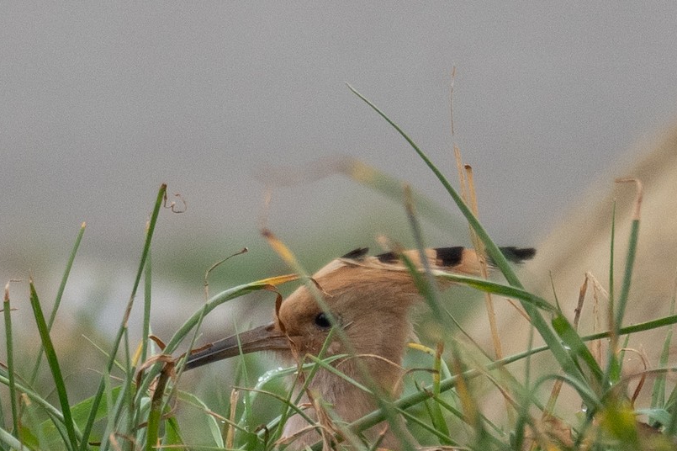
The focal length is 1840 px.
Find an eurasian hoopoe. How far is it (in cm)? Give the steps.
Location: (359, 326)
Opposite edges: (187, 368), (532, 250)
Apparent size = sqrt((532 - 187)^2 + (368 - 250)^2) = 365 px
Physical size: about 14.5 cm
Depth = focal length * physical size / apparent size = 1840 * 14.5 / 365 = 73.1 cm
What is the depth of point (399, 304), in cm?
75.8
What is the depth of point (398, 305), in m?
0.758
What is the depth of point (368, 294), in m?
0.750
